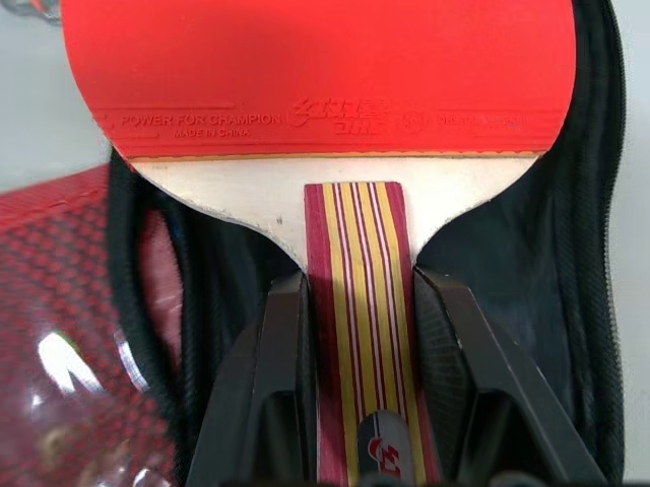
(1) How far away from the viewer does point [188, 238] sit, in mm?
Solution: Depth: 121 mm.
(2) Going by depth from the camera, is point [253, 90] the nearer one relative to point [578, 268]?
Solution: yes
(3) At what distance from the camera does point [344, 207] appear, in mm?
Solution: Roughly 98 mm from the viewpoint.
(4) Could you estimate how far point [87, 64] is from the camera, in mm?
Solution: Roughly 96 mm from the viewpoint.
